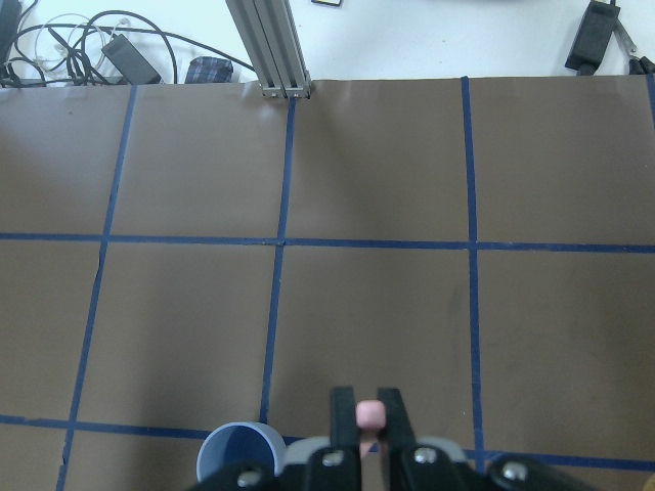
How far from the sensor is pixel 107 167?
0.675m

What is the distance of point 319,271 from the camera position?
23.49 inches

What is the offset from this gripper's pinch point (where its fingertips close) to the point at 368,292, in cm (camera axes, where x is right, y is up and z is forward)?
(3.6, 0.1, 42.2)

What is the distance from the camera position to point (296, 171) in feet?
2.094

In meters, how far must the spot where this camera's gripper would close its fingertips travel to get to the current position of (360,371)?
0.408

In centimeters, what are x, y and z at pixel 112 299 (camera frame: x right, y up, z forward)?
(-28.3, -7.0, 62.0)

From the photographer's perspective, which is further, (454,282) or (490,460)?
(454,282)

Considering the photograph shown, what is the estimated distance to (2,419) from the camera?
593 millimetres

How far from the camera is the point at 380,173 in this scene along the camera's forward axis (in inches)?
24.55

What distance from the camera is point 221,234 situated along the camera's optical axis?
24.67 inches

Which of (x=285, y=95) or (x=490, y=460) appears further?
(x=285, y=95)

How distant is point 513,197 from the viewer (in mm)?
593

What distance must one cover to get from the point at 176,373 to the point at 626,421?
51.4 cm

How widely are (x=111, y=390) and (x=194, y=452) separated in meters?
0.133

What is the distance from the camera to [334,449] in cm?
11.5

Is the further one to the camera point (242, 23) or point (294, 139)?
point (294, 139)

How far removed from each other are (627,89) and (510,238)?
0.259 metres

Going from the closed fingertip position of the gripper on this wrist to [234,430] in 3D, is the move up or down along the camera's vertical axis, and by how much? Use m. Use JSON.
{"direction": "down", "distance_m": 0.131}

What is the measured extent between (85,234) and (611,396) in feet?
2.231

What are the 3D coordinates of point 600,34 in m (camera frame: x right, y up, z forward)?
(0.386, 0.302, 0.675)

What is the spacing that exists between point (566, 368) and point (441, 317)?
14.6 centimetres

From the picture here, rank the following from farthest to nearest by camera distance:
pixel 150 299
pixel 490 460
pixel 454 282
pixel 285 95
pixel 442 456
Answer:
pixel 285 95 > pixel 150 299 > pixel 454 282 > pixel 490 460 > pixel 442 456

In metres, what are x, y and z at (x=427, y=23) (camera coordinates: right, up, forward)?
(0.150, 0.342, 0.731)

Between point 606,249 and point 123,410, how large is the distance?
2.009ft

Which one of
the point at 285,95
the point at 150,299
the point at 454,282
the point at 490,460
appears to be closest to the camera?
the point at 490,460

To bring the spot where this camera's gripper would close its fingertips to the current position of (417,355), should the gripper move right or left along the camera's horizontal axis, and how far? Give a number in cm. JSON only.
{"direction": "right", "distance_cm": 9.0}

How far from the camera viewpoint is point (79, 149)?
68.9cm
